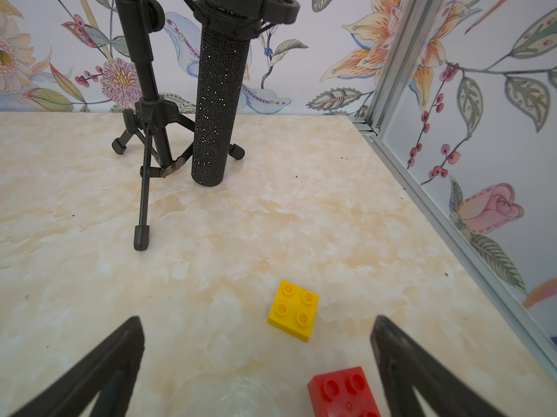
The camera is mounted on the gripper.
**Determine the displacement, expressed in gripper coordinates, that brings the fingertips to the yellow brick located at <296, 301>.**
29 mm right, 59 mm down, 67 mm forward

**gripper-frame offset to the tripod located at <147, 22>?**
90 mm left, 123 mm up, 163 mm forward

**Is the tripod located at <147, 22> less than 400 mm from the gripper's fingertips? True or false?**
true

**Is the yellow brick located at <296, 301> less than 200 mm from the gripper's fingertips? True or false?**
true

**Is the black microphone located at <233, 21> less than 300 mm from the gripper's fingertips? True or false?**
true

